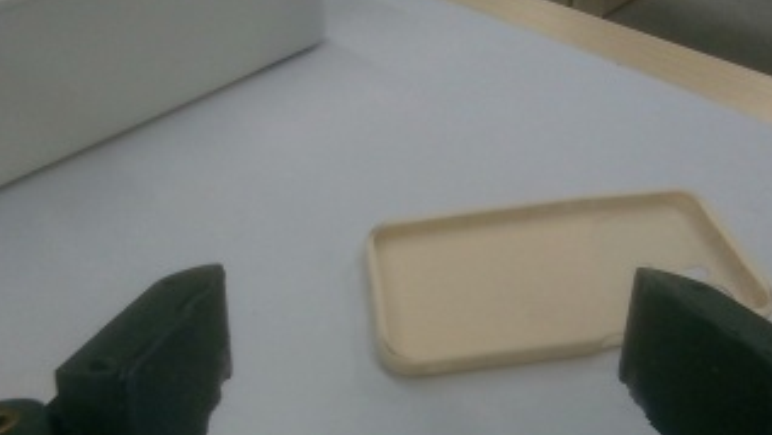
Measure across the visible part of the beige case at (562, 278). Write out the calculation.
Real size ≈ 16.7 cm
Opposite edges: (375, 303), (741, 256)
Size in pixels = sqrt((741 - 375)^2 + (303 - 256)^2) = 369 px
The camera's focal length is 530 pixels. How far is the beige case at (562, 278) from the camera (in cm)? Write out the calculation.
Depth = focal length * real size / size in pixels = 530 * 16.7 / 369 = 24.0 cm
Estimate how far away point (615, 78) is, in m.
0.352
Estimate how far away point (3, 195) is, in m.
0.304
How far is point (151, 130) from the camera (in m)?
0.338
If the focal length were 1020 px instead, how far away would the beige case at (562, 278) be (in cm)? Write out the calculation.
Depth = focal length * real size / size in pixels = 1020 * 16.7 / 369 = 46.2 cm
